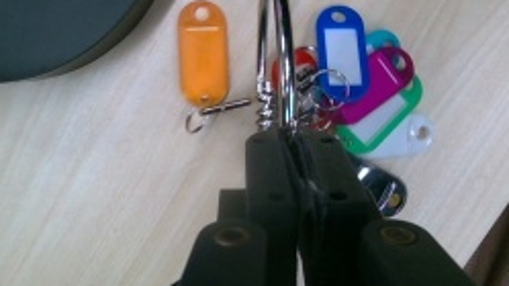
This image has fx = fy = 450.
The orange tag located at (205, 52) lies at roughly 7.9 in from the camera.
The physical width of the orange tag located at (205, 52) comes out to 0.9 in.
